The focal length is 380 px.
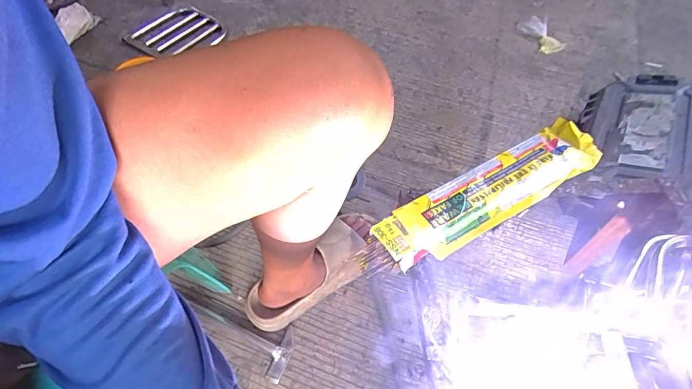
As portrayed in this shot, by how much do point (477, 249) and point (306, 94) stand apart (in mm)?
624

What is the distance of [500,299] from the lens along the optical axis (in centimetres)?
71.9

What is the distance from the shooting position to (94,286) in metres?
0.259

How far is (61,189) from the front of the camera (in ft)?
0.836

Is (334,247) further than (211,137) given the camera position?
Yes

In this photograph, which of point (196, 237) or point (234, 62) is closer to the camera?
point (234, 62)

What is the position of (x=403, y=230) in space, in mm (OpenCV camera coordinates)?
(67, 41, 437)

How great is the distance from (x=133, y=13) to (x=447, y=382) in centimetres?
140.4

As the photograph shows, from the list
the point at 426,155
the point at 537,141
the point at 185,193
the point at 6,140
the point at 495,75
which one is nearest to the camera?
the point at 6,140

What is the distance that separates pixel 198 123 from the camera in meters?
0.272

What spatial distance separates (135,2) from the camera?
1.283 m

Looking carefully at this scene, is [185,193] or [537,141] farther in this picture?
[537,141]

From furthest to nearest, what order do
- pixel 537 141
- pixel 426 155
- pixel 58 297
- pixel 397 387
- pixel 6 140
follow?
pixel 426 155
pixel 397 387
pixel 537 141
pixel 58 297
pixel 6 140

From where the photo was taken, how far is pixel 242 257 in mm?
766

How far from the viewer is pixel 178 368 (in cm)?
26.3

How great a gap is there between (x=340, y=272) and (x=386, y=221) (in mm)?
277

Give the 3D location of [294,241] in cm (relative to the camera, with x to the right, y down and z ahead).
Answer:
(-5.7, 5.3, 42.3)

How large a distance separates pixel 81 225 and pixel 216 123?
117 millimetres

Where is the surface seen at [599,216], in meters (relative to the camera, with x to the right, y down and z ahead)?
(0.511, 0.044, 0.766)

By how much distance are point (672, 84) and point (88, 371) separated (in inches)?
44.22

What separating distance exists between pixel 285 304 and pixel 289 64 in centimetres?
49.7

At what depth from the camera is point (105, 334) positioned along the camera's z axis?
254mm

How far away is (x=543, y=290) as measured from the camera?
2.365ft
